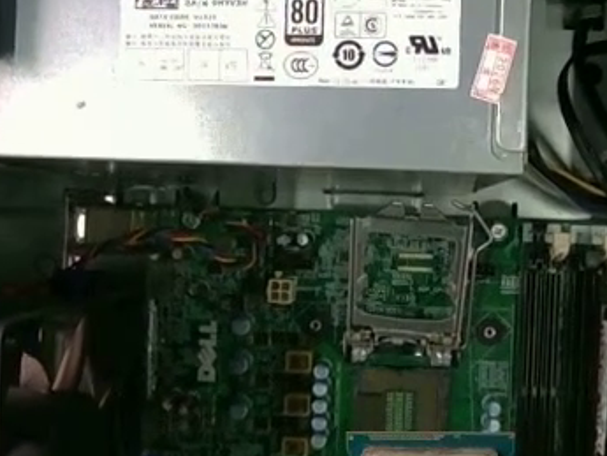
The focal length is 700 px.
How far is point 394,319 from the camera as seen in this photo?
29.5 centimetres

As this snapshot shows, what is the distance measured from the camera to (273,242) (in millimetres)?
304

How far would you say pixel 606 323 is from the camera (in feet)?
0.88

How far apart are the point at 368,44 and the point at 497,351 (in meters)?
0.18

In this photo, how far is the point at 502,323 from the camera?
0.29m

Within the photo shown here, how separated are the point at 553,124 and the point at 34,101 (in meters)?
0.21

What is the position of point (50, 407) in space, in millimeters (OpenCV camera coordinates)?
(-71, 51, 208)

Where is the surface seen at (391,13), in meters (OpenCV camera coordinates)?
(0.020, -0.049, 0.157)

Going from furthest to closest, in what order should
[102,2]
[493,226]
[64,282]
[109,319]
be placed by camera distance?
[493,226] > [109,319] > [64,282] > [102,2]

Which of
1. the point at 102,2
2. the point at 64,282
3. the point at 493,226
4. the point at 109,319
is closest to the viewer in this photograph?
the point at 102,2

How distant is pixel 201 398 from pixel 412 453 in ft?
0.58

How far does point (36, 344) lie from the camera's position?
195 millimetres

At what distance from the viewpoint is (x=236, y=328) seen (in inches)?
11.80

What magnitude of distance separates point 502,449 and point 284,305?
0.16 metres

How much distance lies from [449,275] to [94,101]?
17.6 centimetres

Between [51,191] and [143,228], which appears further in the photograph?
[143,228]

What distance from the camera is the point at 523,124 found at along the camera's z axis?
15.3 centimetres

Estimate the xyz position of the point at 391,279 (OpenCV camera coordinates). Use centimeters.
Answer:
(3.8, 2.2, 29.8)

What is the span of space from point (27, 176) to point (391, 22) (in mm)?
145

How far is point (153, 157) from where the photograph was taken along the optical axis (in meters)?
0.17

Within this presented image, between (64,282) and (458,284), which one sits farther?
(458,284)

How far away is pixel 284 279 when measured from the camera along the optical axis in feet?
0.98

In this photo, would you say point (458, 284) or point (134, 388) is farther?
point (458, 284)
